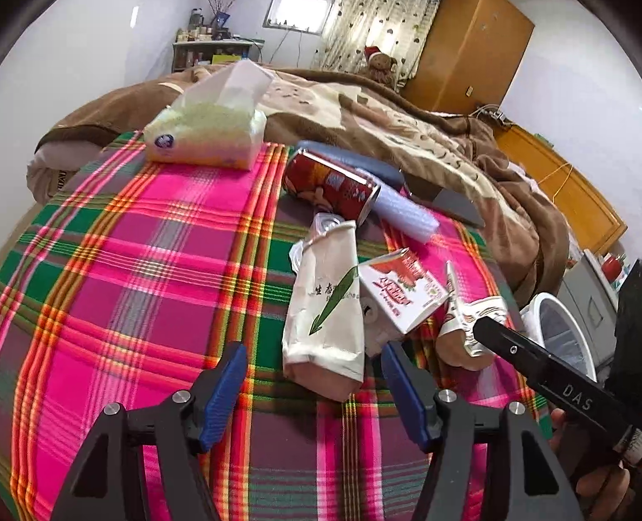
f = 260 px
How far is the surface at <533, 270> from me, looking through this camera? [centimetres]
61.8 centimetres.
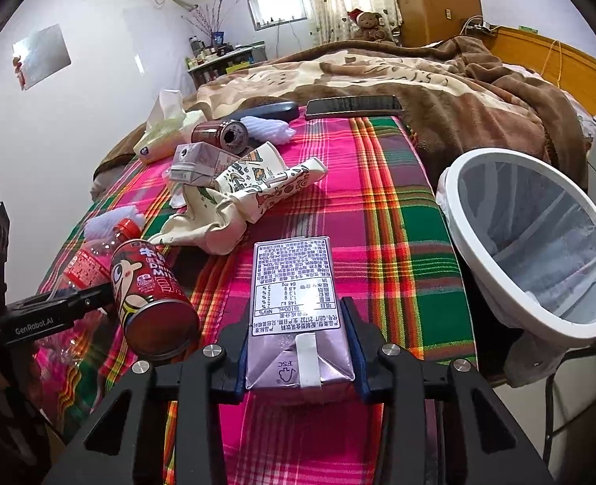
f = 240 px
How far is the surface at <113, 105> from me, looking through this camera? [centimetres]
108.9 centimetres.
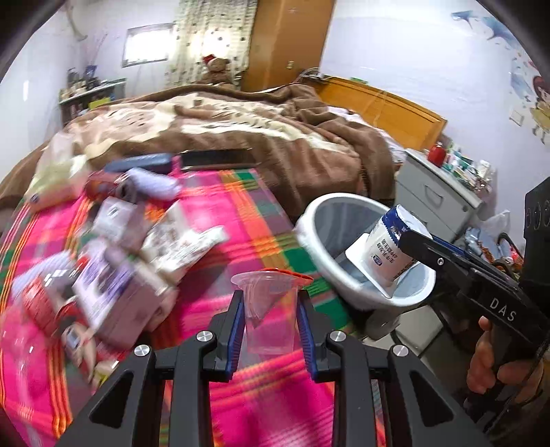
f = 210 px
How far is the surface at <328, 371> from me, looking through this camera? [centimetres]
6.2 centimetres.
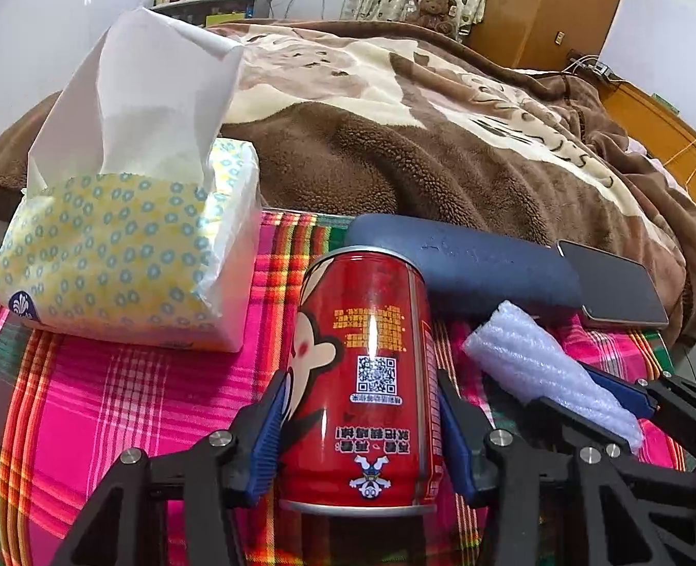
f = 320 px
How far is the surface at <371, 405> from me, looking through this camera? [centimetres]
8.2 centimetres.
